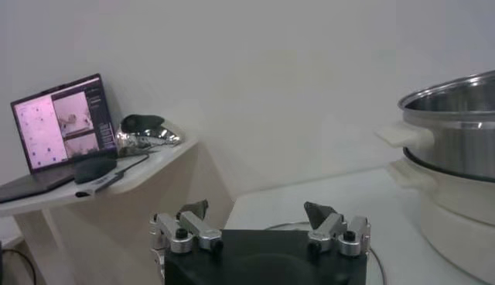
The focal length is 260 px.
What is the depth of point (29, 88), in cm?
83.9
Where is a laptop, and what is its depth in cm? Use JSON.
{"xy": [60, 116], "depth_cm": 80.3}
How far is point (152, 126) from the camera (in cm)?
72.0
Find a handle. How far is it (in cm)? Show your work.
Pixel: (401, 135)
Edge pixels: (375, 132), (434, 137)
Size in pixels = √((434 − 375)² + (137 − 132)²) = 59 px
True size ≈ 7.7 cm
Distance from the camera = focal length × true size ÷ size in pixels = 260 × 7.7 ÷ 59 = 33.9 cm
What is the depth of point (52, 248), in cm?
77.9
